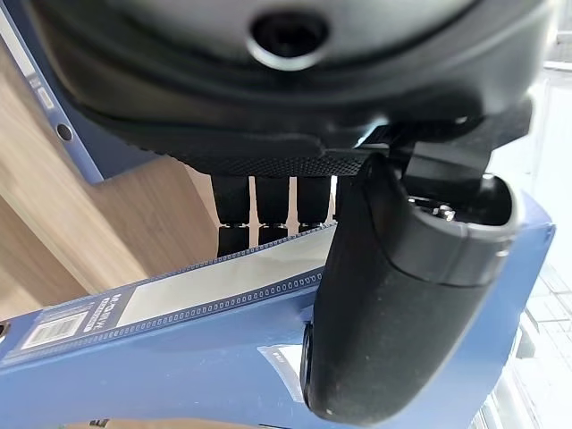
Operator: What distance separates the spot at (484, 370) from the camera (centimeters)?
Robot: The camera is 13.4 centimeters from the spot at (484, 370).
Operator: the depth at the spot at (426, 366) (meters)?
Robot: Roughly 0.070 meters.
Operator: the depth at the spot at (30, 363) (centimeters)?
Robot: I'd say 12.8 centimeters.
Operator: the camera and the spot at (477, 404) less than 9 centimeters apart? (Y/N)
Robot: N
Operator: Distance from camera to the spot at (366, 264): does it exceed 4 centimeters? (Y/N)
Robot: Y
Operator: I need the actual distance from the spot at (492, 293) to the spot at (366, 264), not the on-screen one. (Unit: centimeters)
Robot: About 8.1 centimeters.
